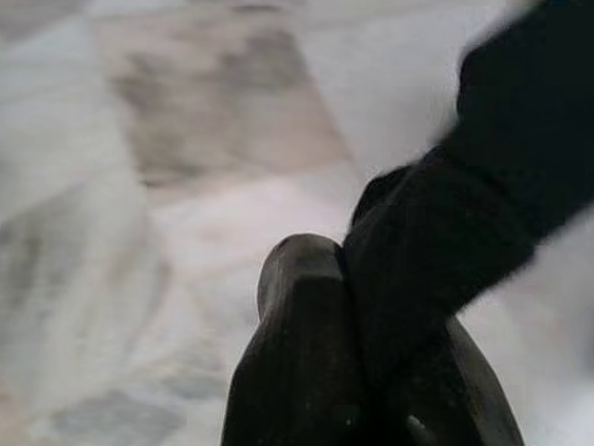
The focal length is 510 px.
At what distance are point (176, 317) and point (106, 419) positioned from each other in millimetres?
176

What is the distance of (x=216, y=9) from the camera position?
84.1 cm

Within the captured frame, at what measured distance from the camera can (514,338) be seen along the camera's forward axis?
0.621m

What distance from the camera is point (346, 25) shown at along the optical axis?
0.796m

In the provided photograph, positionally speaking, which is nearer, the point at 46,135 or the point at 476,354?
the point at 476,354

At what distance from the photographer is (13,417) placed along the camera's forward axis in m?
0.769

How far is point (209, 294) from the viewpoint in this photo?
72.0 cm

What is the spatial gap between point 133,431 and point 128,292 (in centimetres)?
19.6

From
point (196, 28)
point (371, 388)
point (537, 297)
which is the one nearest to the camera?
point (371, 388)

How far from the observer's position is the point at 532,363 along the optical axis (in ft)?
1.998

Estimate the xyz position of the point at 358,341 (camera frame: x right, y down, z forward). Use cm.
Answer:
(0.8, 1.5, 6.3)

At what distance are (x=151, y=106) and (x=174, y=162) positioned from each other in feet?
0.354

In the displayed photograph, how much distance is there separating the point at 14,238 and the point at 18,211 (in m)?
0.045

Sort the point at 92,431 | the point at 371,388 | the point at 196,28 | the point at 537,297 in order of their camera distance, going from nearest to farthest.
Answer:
1. the point at 371,388
2. the point at 537,297
3. the point at 92,431
4. the point at 196,28

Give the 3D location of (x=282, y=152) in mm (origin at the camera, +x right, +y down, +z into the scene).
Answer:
(-21, -105, 766)

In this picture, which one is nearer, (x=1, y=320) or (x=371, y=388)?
(x=371, y=388)

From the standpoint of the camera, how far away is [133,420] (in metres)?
0.705

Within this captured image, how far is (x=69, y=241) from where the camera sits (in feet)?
2.629

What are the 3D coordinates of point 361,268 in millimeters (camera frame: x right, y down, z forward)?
(9, 7, 72)

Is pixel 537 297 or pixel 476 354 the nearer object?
pixel 476 354

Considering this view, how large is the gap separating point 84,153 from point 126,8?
0.266 meters

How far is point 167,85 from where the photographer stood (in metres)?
0.825

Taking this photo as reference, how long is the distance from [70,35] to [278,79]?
0.385 metres
